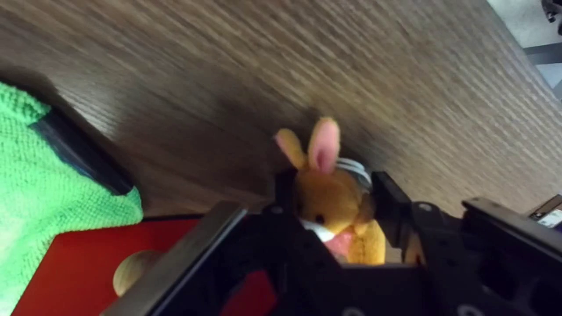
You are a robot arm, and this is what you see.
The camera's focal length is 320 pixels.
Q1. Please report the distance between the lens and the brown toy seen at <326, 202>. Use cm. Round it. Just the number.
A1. 14

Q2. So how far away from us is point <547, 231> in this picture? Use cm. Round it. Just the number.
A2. 10

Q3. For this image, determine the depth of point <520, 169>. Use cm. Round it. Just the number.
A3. 19

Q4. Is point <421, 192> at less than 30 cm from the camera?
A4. Yes

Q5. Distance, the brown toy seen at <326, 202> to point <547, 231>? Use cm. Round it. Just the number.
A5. 8

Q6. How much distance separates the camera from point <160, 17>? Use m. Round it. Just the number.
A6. 0.12

